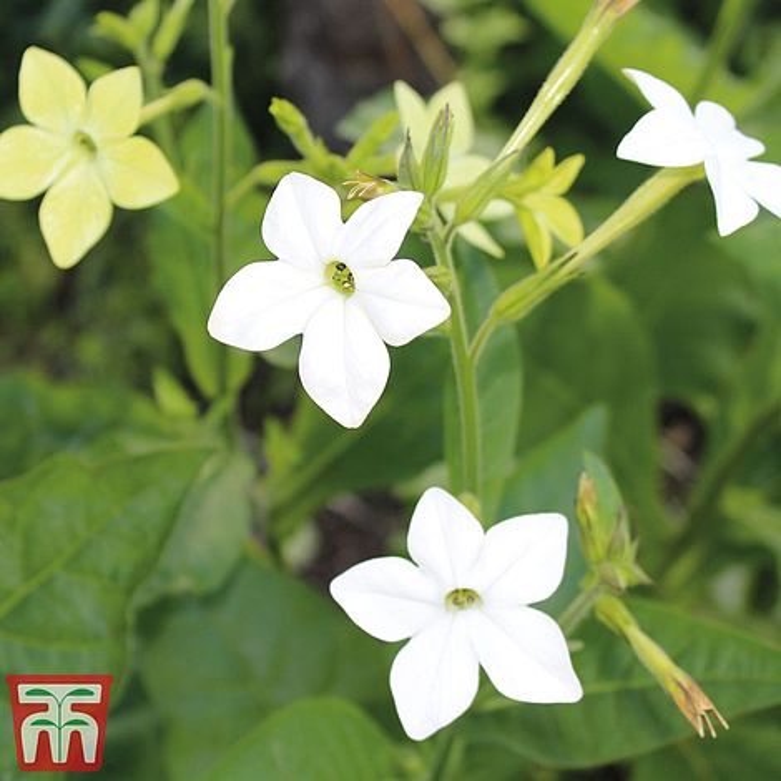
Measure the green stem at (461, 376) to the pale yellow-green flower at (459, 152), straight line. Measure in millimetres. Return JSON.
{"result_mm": 70}
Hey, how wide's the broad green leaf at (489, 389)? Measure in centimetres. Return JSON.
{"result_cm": 1.7}
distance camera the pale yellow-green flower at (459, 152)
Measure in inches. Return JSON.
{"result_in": 16.0}
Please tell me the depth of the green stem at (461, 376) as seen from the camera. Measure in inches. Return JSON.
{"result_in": 14.1}
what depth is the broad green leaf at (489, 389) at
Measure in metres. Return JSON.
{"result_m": 0.410}
